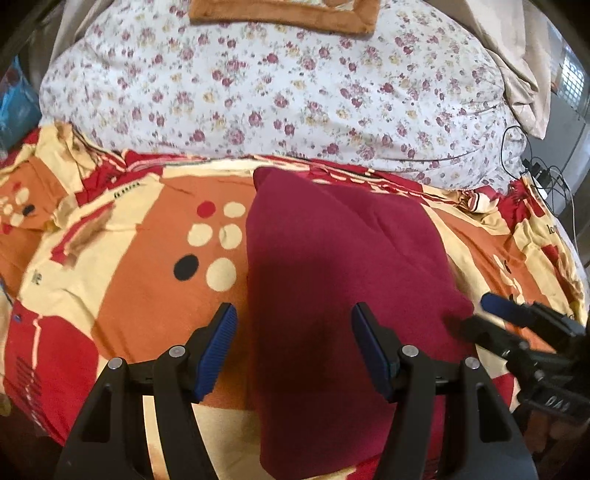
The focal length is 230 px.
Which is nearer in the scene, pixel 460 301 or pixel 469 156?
pixel 460 301

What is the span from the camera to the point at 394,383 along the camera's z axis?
62 mm

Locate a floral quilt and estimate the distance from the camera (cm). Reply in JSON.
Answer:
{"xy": [277, 85], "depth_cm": 35.7}

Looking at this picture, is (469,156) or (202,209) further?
(469,156)

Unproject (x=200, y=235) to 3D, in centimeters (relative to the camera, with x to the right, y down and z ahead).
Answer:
(-10.9, -1.4, 24.5)

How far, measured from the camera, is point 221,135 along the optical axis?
0.38 meters

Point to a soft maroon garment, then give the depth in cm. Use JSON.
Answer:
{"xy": [332, 266], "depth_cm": 15.7}

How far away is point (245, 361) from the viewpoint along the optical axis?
0.539 ft

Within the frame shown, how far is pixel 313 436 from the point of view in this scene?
9.0 cm

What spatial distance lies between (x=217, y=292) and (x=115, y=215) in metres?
0.20

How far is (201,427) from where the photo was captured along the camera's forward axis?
123 mm

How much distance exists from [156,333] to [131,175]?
333 millimetres

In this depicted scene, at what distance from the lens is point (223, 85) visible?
0.34 meters

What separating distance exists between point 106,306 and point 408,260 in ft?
0.96

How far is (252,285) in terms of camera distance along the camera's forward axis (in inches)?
6.01

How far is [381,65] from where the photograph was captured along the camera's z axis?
0.36 metres

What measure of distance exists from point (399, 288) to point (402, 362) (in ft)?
0.32

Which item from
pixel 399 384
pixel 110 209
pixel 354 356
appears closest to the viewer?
pixel 399 384

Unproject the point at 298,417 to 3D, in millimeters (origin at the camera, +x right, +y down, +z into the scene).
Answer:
(2, 92, 98)
